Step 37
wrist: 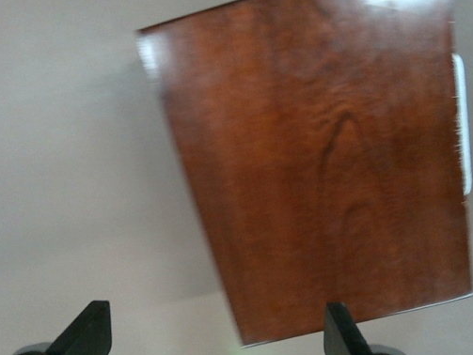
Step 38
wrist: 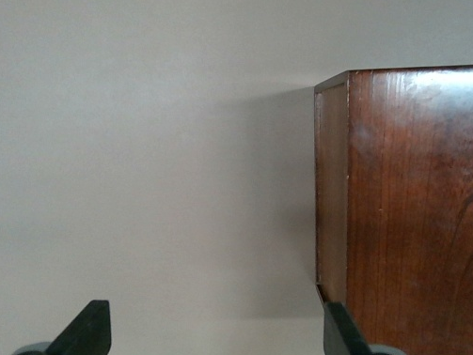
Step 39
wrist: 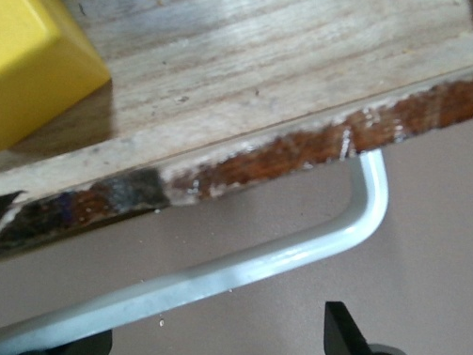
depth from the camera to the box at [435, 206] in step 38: 39.7 centimeters.
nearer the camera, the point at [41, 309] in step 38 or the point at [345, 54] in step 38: The point at [345, 54] in step 38.
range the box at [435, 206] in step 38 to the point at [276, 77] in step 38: 31.4 centimeters.
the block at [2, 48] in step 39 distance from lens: 8.4 centimeters.
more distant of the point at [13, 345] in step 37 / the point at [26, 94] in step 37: The point at [13, 345] in step 37.
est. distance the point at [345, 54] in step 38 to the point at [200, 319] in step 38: 52.2 centimeters.
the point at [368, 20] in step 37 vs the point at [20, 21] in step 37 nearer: The point at [368, 20] in step 37.
